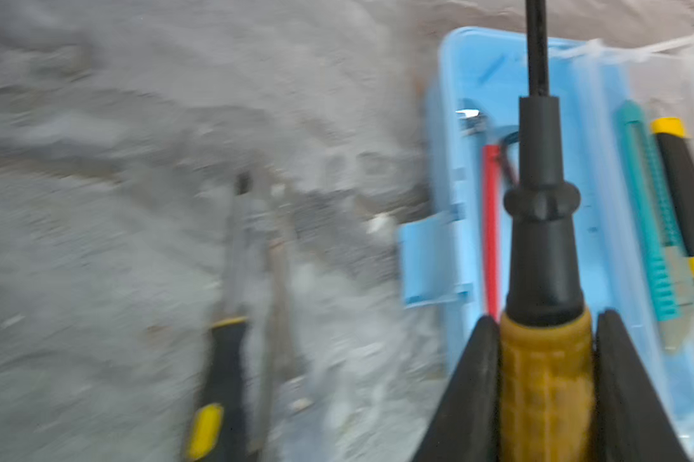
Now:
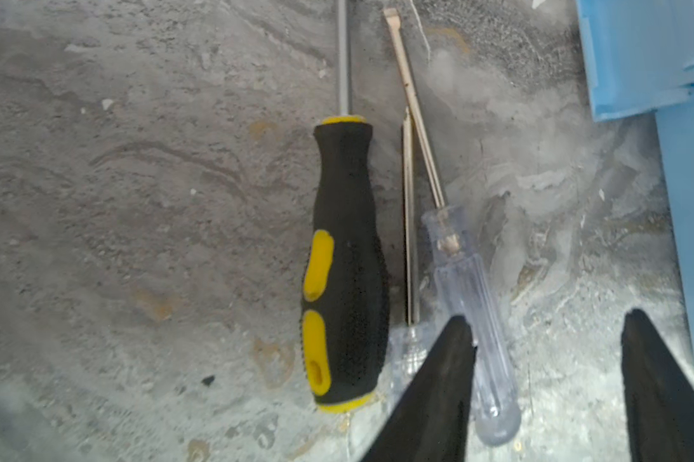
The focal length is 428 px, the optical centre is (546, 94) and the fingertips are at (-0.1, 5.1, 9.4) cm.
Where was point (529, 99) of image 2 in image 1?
[363, 294]
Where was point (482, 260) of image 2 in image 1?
[319, 414]
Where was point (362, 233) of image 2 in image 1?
[233, 404]
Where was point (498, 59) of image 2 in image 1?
[345, 268]
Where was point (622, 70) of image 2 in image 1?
[424, 275]
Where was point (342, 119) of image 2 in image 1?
[232, 321]
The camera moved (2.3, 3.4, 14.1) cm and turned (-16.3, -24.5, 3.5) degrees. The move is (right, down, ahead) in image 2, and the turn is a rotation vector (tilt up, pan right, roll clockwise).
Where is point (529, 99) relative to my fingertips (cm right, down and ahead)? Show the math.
Same point in image 1: (363, 294)
Lens distortion: small, but non-square pixels can throw off triangulation
Depth by eye ≈ 16.8 cm
Right of the camera = (x - centre x) · depth / focal length = (529 - 546) · 16.8 / 428 = -0.7 cm
Down from the camera = (y - centre y) · depth / focal length = (99 - 94) · 16.8 / 428 = 0.2 cm
Offset = (right, down, depth) - fingertips = (-0.7, 0.2, 16.8) - (-0.1, 5.1, 9.4) = (-0.6, -4.9, 7.4) cm
Between the fingers? no
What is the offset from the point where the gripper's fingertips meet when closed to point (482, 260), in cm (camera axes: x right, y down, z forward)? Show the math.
Same point in image 1: (319, 414)
Lens distortion: small
Without the rotation = (319, 414) rotated by (16.3, 24.5, -3.5) degrees = (548, 238)
Disparity in x = 548 - 482 = 66 px
Pixels from centre = 548 - 546 = 2 px
Depth = (focal length · move right - pixels from centre · move ahead) / disparity = (428 · 2.3 - 2 · 14.1) / 66 = (984.4 - 28.2) / 66 = 956.2 / 66 = 14.5 cm
Right of the camera ≈ -2.2 cm
Down from the camera ≈ 5.2 cm
Offset = (right, down, depth) - fingertips = (-2.2, 5.2, 14.5) - (-0.1, 5.1, 9.4) = (-2.1, 0.1, 5.1) cm
Between the fingers? no
